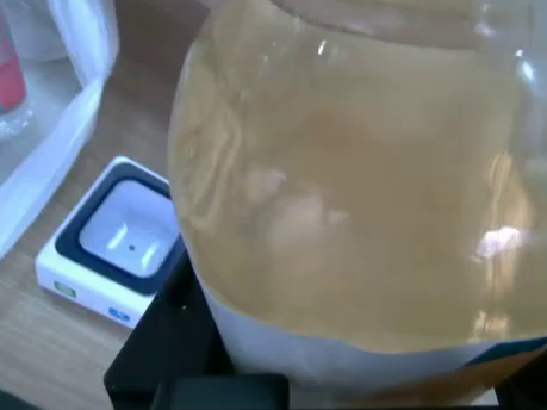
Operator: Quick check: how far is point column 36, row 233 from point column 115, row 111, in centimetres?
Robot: approx 14.9cm
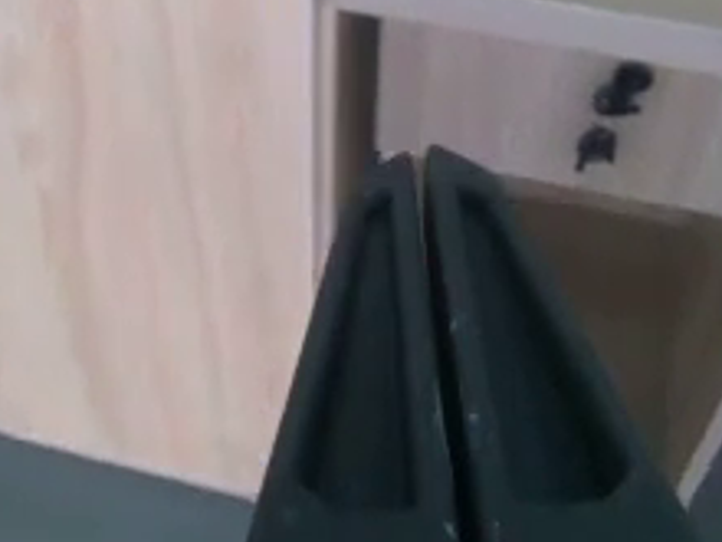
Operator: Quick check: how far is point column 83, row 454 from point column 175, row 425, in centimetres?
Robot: approx 18.1cm
